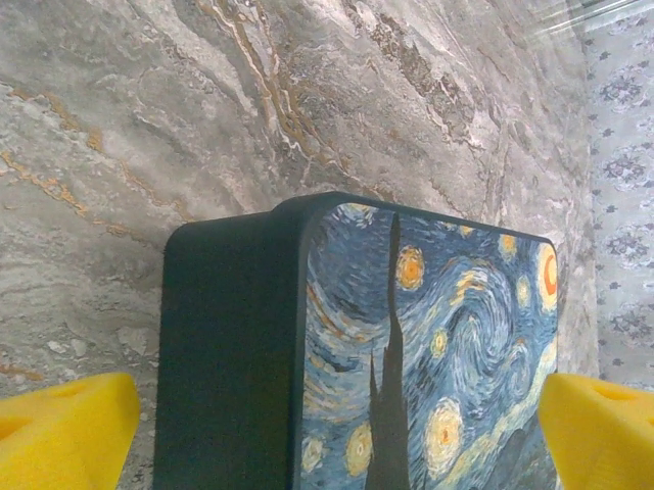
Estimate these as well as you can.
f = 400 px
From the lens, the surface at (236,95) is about 160 mm away.
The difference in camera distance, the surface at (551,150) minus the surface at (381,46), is 214 mm.
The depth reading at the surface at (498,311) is 151 mm.
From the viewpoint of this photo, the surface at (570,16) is 515 mm away.
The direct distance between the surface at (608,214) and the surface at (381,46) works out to 550 mm.
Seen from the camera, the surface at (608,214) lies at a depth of 606 mm.
